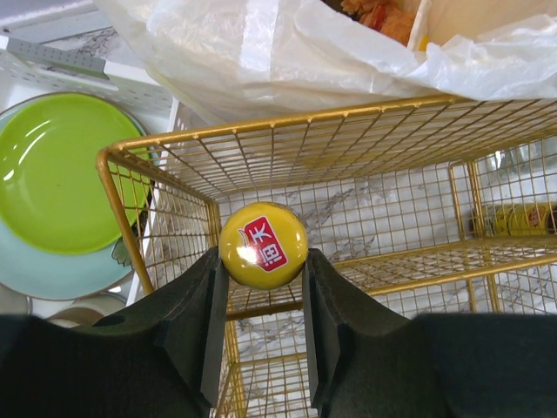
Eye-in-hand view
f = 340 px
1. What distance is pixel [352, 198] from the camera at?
35.7 cm
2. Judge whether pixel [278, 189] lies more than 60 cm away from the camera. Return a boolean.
false
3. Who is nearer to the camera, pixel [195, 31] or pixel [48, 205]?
pixel [195, 31]
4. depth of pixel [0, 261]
32.1 cm
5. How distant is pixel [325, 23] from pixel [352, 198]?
26.0 cm
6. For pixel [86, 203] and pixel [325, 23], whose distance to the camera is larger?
pixel [86, 203]
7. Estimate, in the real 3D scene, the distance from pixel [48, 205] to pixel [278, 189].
22.5 cm
